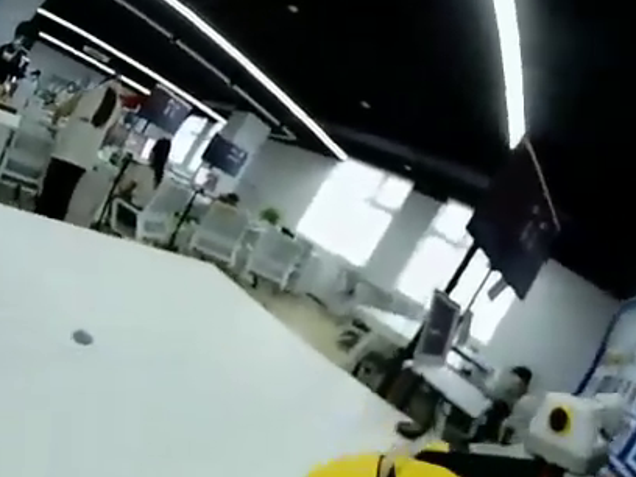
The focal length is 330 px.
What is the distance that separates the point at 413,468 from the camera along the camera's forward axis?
0.081 metres

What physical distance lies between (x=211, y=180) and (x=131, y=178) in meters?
1.206

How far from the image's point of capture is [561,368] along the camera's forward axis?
3057 millimetres

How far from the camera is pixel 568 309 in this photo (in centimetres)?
330.4

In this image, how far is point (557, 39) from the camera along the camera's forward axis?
4.338ft

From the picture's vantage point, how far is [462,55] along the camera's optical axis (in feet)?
6.968

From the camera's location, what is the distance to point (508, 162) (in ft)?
2.539

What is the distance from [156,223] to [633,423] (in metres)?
3.982

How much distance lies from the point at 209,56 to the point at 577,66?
470.3cm

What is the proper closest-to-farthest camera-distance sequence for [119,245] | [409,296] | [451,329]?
1. [119,245]
2. [451,329]
3. [409,296]

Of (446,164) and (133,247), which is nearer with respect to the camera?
(133,247)

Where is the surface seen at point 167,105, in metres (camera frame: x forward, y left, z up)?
(2.809, 1.512, 1.336)

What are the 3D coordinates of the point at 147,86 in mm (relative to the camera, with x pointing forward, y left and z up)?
(5678, 3663, 3251)

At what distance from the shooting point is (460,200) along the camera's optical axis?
4.610m

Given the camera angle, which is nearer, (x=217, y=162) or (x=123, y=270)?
(x=123, y=270)

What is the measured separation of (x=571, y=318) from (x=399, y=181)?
10.994 feet

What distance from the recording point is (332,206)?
5563 mm

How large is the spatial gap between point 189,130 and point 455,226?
5.492 meters

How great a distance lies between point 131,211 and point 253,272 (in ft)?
4.903

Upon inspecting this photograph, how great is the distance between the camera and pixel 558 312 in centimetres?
335.5

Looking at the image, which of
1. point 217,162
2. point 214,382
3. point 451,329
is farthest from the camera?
point 217,162

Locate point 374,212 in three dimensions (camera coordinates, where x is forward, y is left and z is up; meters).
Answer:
(5.206, -0.892, 0.414)

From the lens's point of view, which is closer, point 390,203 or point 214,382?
point 214,382
